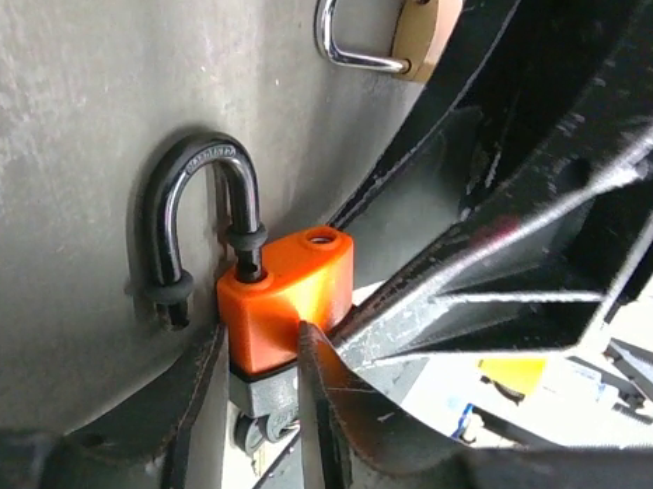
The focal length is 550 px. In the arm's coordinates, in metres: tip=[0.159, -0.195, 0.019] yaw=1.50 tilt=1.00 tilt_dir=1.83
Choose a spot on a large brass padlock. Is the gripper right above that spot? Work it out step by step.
Large brass padlock: pixel (433, 7)
Going straight down, the gripper lands at: (261, 337)
Gap right in the picture: about 0.090 m
Gap up in the picture: about 0.071 m
Picture right, in the arm's axes = (cos(yaw), sin(yaw)) = (cos(1.50), sin(1.50)) = (0.071, 0.997)
Picture up, in the arm's axes = (-sin(yaw), cos(yaw)) = (-0.997, 0.071)
Move = gap right * picture right + gap up * picture up = 0.090 * (0.071, 0.997) + 0.071 * (-0.997, 0.071) = (-0.064, 0.095) m
Goal = tip + move = (0.159, -0.195) + (-0.064, 0.095) = (0.095, -0.100) m
Length of the move = sqrt((-0.064)^2 + 0.095^2) = 0.115 m
Lined up (within 0.02 m)? 0.115 >= 0.02, so no
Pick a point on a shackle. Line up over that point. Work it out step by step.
Shackle: pixel (171, 283)
Going straight down, the gripper lands at: (261, 337)
Gap right in the picture: about -0.025 m
Gap up in the picture: about 0.030 m
Picture right, in the arm's axes = (cos(yaw), sin(yaw)) = (cos(1.50), sin(1.50)) = (0.071, 0.997)
Picture up, in the arm's axes = (-sin(yaw), cos(yaw)) = (-0.997, 0.071)
Move = gap right * picture right + gap up * picture up = -0.025 * (0.071, 0.997) + 0.030 * (-0.997, 0.071) = (-0.032, -0.023) m
Goal = tip + move = (0.159, -0.195) + (-0.032, -0.023) = (0.127, -0.218) m
Length of the move = sqrt((-0.032)^2 + (-0.023)^2) = 0.039 m
Lined up to begin with (within 0.02 m)? 0.039 >= 0.02, so no
